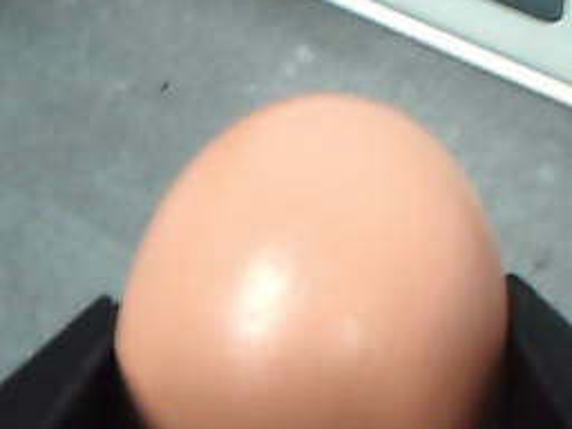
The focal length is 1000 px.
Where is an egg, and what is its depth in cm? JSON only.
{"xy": [313, 320], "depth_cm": 9.1}
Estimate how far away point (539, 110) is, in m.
0.450
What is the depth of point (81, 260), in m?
0.435
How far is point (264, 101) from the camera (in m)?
0.467
